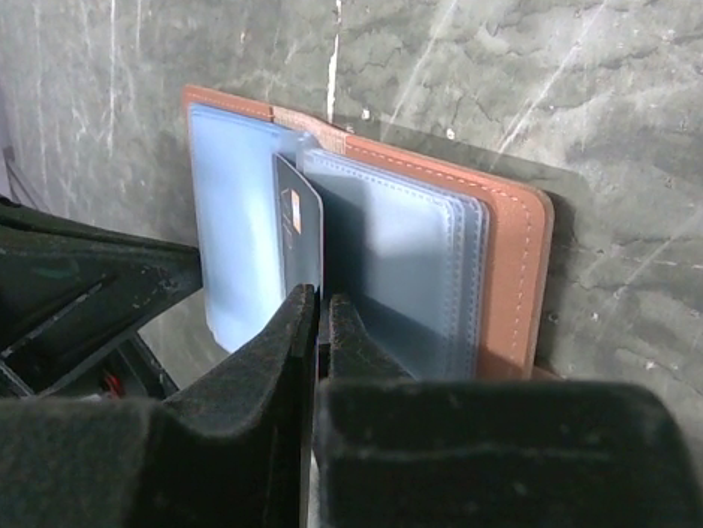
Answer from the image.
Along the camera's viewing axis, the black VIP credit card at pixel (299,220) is 0.161 meters out.
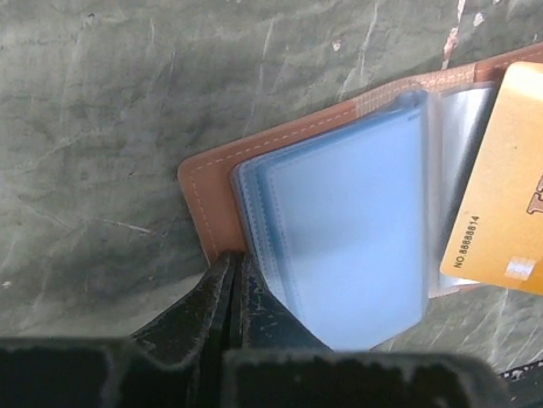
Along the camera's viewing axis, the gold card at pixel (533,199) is 0.158 meters out.
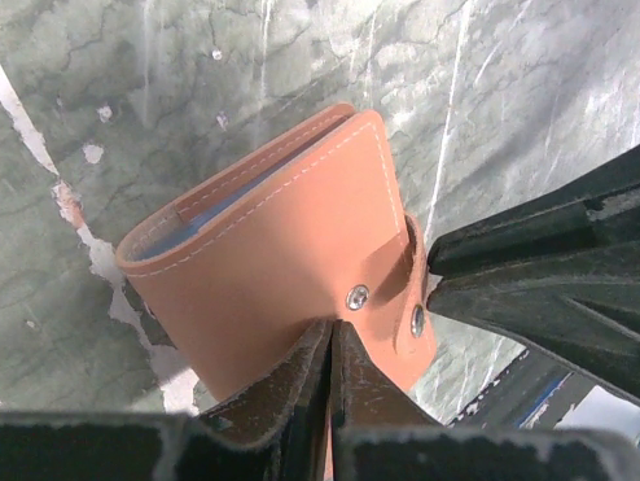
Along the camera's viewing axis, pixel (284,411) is 0.081 meters out.
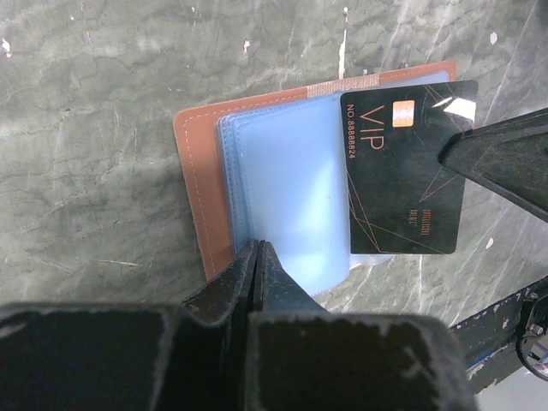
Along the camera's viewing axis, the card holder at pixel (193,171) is 0.132 meters out.
